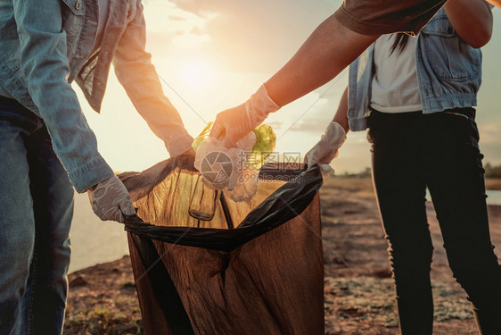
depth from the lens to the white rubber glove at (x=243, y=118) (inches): 40.2
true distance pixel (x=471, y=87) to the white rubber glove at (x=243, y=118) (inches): 27.2
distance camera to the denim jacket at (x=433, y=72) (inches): 45.8
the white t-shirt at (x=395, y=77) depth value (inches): 49.4
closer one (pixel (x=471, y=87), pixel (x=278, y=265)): pixel (x=278, y=265)
